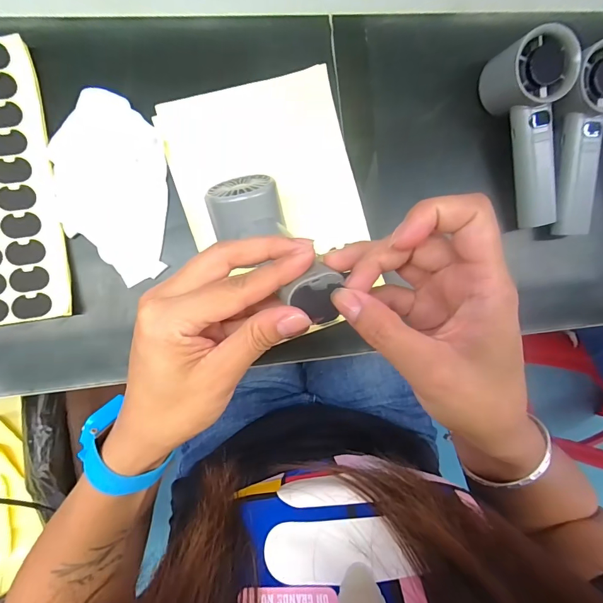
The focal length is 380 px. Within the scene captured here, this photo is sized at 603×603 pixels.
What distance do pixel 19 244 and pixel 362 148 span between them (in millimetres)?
302

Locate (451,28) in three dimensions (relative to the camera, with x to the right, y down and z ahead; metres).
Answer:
(0.137, -0.251, 0.348)

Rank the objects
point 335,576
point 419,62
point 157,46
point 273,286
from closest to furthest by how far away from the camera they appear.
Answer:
point 273,286
point 335,576
point 157,46
point 419,62

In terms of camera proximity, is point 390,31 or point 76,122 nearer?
point 76,122

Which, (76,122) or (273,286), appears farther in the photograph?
(76,122)

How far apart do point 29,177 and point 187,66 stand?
6.22 inches

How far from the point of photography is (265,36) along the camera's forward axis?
33.0cm

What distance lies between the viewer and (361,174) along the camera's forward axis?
34.7cm

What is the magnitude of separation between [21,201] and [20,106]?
75mm

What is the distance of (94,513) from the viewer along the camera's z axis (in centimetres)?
22.4

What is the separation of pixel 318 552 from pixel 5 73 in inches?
16.20

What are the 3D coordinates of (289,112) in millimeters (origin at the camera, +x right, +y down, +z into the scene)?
(-10, -168, 337)

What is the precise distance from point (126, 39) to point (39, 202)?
15.2cm

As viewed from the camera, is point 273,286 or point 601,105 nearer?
point 273,286

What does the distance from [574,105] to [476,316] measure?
0.29 m

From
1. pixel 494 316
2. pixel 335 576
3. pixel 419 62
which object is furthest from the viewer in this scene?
pixel 419 62

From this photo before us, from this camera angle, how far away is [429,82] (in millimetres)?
352

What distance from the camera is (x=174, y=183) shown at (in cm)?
32.5

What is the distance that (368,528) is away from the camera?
0.23m

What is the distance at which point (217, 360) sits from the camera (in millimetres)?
186

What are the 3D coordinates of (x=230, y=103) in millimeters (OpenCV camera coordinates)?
(-61, -172, 329)

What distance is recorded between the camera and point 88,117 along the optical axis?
306mm

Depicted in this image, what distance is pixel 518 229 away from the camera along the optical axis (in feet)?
1.20
